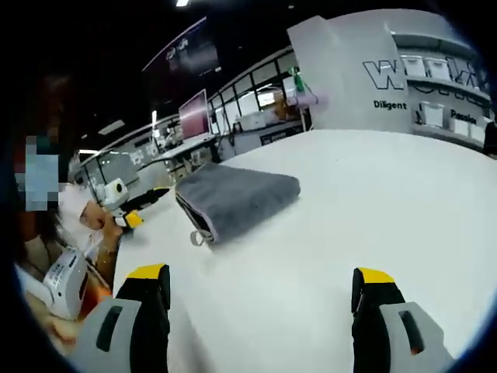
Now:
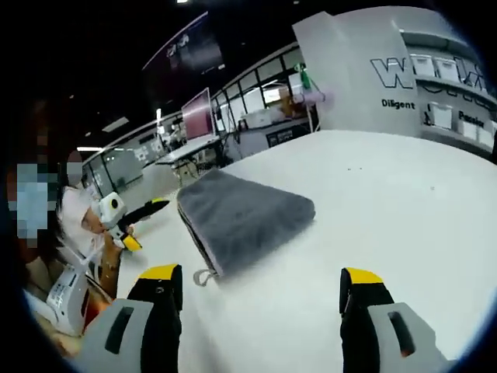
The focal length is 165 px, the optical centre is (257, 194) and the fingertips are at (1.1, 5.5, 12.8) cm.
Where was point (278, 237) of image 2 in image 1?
[268, 209]
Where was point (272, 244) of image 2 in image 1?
[263, 215]
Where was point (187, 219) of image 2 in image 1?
[185, 202]
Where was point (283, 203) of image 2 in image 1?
[272, 182]
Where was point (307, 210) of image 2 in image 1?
[293, 187]
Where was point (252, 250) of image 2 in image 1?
[245, 219]
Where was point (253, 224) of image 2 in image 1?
[245, 198]
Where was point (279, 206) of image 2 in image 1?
[268, 184]
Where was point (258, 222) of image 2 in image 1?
[250, 197]
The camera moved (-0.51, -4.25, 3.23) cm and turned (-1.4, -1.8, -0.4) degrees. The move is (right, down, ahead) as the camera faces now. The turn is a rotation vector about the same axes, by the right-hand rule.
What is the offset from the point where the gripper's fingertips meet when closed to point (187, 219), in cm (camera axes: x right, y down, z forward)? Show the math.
Same point in image 1: (185, 202)
Lens distortion: small
Without the rotation = (185, 202) rotated by (1.4, 1.8, 0.4) degrees = (191, 197)
Disparity in y = 197 - 219 = -22 px
Pixels from centre = 197 - 194 = 3 px
Depth = (focal length * move down - pixels from centre * move ahead) / disparity = (165 * (-4.25) - 3 * 3.23) / (-22) = (-701.25 - 9.69) / (-22) = -710.94 / (-22) = 32.3 cm
Right of the camera ~ -14.8 cm
Down from the camera ~ 5.3 cm
Offset = (right, down, depth) - fingertips = (-14.8, 5.3, 32.3) - (1.1, 5.5, 12.8) = (-15.9, -0.2, 19.5) cm
Between the fingers? no
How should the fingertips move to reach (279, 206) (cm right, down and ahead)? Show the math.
Same point in image 1: (268, 184)
Lens distortion: small
Without the rotation = (268, 184) rotated by (1.4, 1.8, 0.4) degrees = (273, 180)
Disparity in y = 180 - 206 = -26 px
Pixels from centre = 180 - 194 = -14 px
Depth = (focal length * move down - pixels from centre * move ahead) / disparity = (165 * (-4.25) - (-14) * 3.23) / (-26) = (-701.25 - (-45.22)) / (-26) = -656.03 / (-26) = 25.2 cm
Right of the camera = (x - centre x) * depth / focal length = (279 - 257) * 25.2 / 165 = 3.4 cm
Down from the camera = (y - centre y) * depth / focal length = (206 - 194) * 25.2 / 165 = 1.8 cm
Offset = (right, down, depth) - fingertips = (3.4, 1.8, 25.2) - (1.1, 5.5, 12.8) = (2.3, -3.7, 12.4) cm
Between the fingers? no
